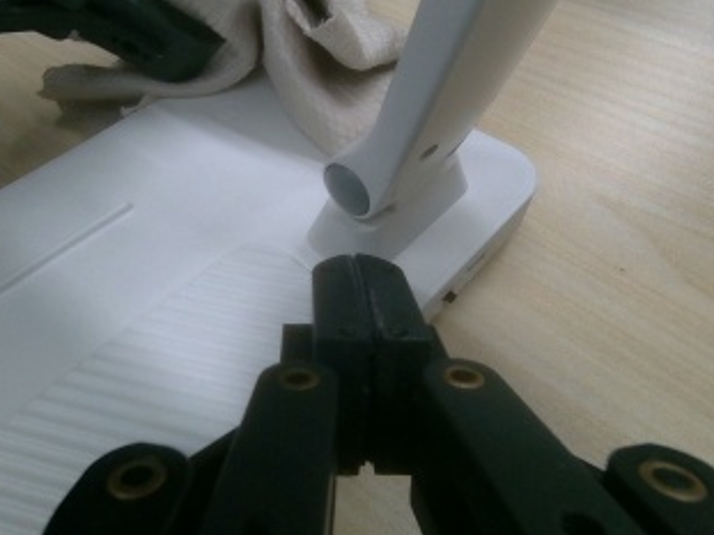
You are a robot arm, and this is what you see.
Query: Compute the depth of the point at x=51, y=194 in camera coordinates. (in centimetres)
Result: about 14.1 centimetres
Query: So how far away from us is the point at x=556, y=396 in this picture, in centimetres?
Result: about 12.7 centimetres
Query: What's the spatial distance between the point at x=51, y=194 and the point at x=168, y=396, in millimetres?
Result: about 81 millimetres
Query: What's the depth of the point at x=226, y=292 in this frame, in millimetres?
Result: about 120 millimetres
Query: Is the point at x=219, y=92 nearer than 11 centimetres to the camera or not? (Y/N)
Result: N
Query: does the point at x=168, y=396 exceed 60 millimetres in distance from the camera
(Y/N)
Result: Y
